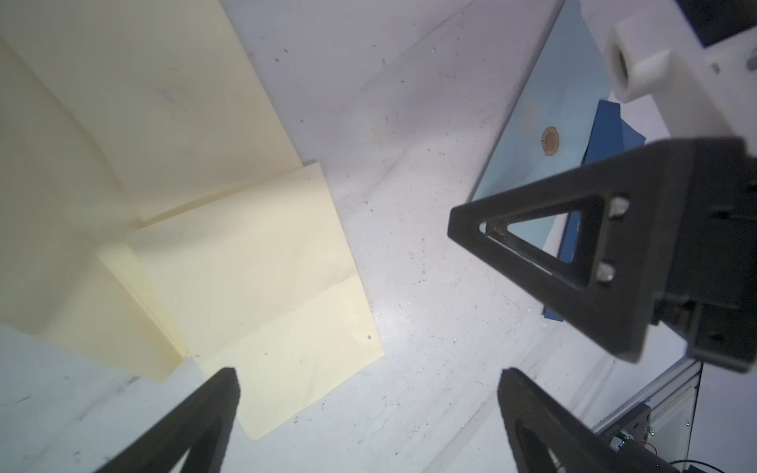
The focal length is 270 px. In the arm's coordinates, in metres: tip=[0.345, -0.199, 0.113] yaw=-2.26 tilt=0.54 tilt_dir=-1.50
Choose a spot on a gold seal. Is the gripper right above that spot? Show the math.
Gold seal: pixel (550, 138)
Spot straight below the gripper: (317, 297)
Error right in the image ~ 0.226 m
Error up in the image ~ 0.117 m
Image right, in the arm's axes = (cos(yaw), sin(yaw)) = (cos(-2.26), sin(-2.26)) = (-0.636, -0.772)
Image up, in the arm's axes = (-sin(yaw), cos(yaw)) = (0.772, -0.636)
Move = error right * image right + error up * image up = 0.226 * (-0.636, -0.772) + 0.117 * (0.772, -0.636) = (-0.053, -0.249) m
Target = tip + move = (0.345, -0.199) + (-0.053, -0.249) = (0.292, -0.448) m
Distance to move = sqrt((-0.053)**2 + (-0.249)**2) = 0.255 m
Lined up (within 0.02 m)? 0.255 >= 0.02, so no
